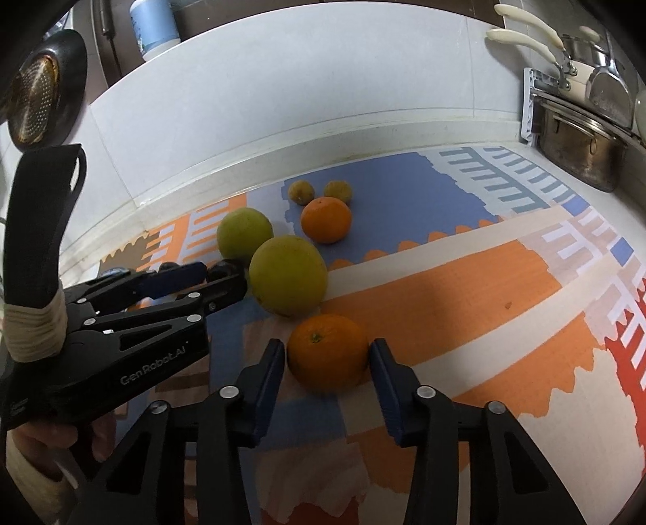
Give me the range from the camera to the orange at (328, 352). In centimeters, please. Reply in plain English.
Measured from the camera, the orange at (328, 352) is 10.5 cm away.

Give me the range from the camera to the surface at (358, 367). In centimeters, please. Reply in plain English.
Measured from the camera, the surface at (358, 367) is 10.9 cm away.

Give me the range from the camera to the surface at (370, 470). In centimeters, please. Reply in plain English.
Measured from the camera, the surface at (370, 470) is 8.9 cm away.

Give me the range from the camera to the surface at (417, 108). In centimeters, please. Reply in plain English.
Measured from the camera, the surface at (417, 108) is 29.6 cm away.

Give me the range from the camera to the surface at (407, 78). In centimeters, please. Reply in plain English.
Measured from the camera, the surface at (407, 78) is 25.8 cm away.

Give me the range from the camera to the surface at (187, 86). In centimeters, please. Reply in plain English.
Measured from the camera, the surface at (187, 86) is 20.7 cm away.

